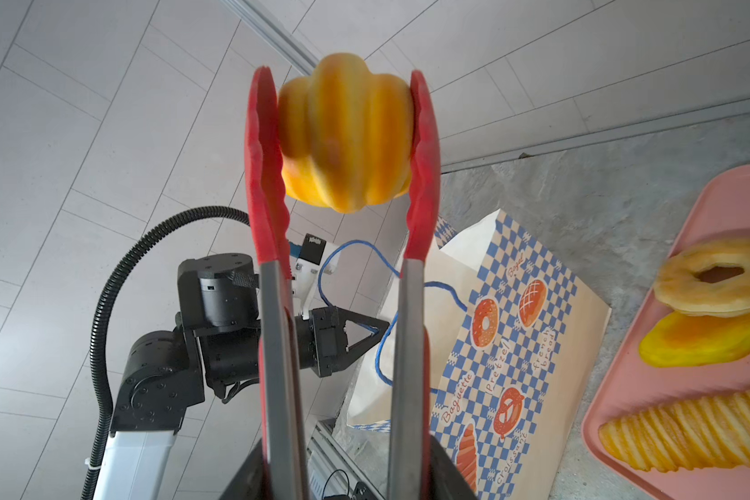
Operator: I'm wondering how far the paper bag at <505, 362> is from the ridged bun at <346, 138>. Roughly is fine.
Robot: Close to 31 centimeters.
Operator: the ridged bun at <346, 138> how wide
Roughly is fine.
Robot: I'd estimate 5 centimeters.
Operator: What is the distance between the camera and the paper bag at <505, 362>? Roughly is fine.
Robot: The depth is 33 centimeters.
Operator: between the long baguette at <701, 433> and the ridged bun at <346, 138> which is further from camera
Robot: The long baguette, by depth.
